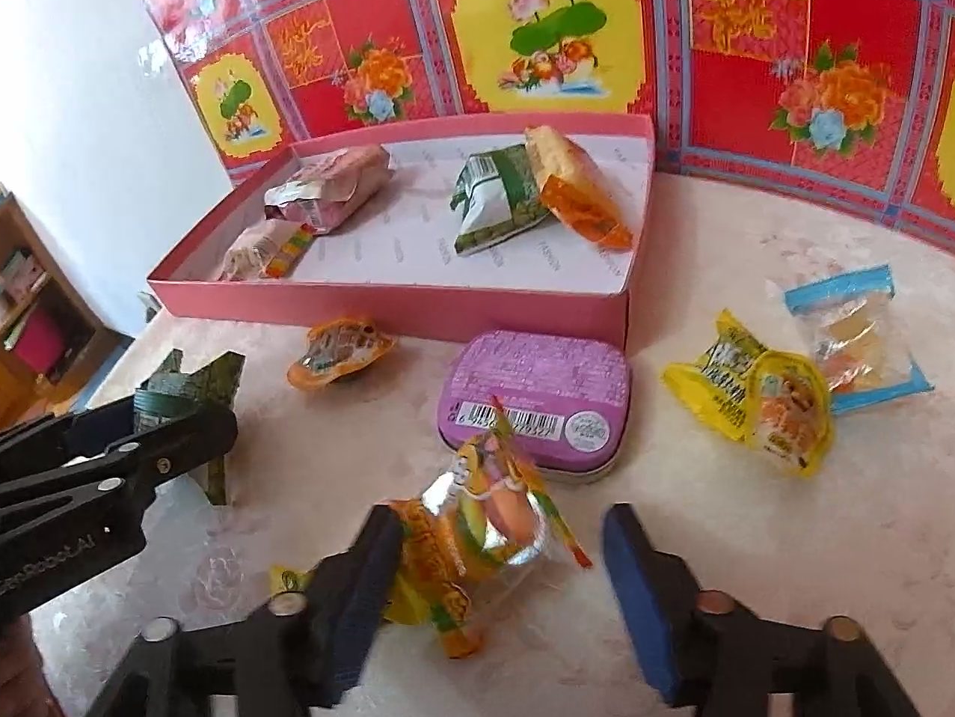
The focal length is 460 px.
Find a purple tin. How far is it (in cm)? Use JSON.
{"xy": [534, 388], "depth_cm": 13.9}
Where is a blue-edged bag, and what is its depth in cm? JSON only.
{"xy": [855, 335], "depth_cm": 13.2}
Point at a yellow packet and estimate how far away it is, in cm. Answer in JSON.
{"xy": [766, 395], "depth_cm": 12.2}
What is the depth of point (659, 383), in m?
0.153
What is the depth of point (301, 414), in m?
0.171
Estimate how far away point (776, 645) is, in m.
0.062
